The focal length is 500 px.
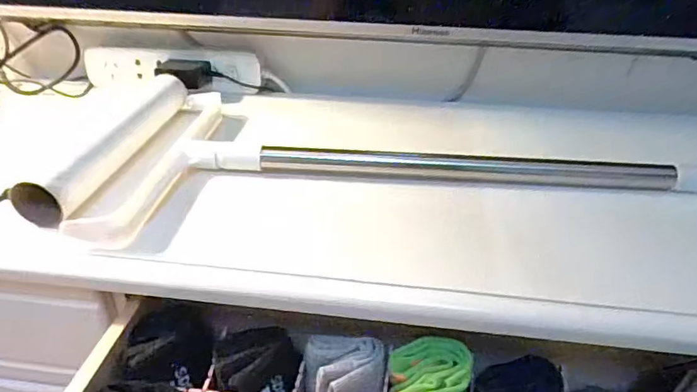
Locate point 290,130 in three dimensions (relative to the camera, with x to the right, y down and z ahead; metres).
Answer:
(-0.065, -0.073, 0.568)

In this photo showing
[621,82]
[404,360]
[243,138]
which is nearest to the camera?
[404,360]

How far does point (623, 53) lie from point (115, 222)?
56.9 centimetres

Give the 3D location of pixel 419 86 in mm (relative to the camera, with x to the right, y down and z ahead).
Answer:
(93, -143, 658)

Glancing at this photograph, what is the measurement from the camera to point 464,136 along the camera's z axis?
63.8 centimetres

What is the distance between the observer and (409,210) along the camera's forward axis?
0.421 m

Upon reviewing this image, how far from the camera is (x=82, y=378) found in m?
0.329

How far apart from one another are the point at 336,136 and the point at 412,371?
0.306 metres

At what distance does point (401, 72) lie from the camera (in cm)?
66.1

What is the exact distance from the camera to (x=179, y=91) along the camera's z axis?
1.855ft

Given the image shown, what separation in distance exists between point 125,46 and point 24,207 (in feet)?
1.068

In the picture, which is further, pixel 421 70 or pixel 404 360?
pixel 421 70

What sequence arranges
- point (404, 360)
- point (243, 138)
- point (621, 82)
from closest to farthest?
1. point (404, 360)
2. point (243, 138)
3. point (621, 82)

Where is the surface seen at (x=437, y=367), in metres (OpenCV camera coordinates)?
(0.062, 0.119, 0.352)

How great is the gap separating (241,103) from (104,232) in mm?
279

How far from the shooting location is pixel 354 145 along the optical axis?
1.878 feet

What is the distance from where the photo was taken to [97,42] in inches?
24.95

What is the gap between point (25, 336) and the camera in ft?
1.483

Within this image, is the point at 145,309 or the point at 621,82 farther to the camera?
the point at 621,82

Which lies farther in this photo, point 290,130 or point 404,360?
point 290,130

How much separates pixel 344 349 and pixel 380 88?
41.4 centimetres

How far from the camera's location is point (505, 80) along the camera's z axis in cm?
63.0

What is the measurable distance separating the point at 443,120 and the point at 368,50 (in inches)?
5.35
